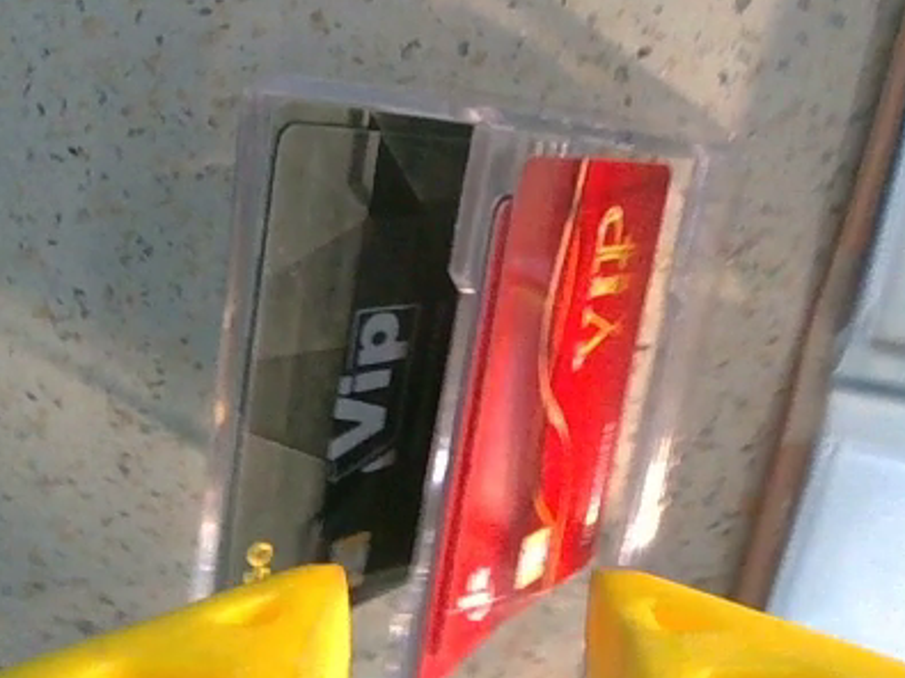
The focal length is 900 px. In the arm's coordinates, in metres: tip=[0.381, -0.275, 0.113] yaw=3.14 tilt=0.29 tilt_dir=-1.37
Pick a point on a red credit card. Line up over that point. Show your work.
Red credit card: pixel (573, 243)
Spot straight below the gripper: (486, 454)
Error right in the image ≈ 0.014 m
Error up in the image ≈ 0.031 m
Image right, in the arm's axes = (cos(yaw), sin(yaw)) = (cos(3.14), sin(3.14)) = (-1.000, 0.002)
Image up, in the arm's axes = (-sin(yaw), cos(yaw)) = (-0.002, -1.000)
Move = error right × image right + error up × image up = 0.014 × (-1.000, 0.002) + 0.031 × (-0.002, -1.000) = (-0.014, -0.031) m
Goal = tip + move = (0.381, -0.275) + (-0.014, -0.031) = (0.367, -0.306) m
Distance to move = √((-0.014)² + (-0.031)²) = 0.034 m
Lined up before moving (within 0.02 m)? 0.034 ≥ 0.02, so no
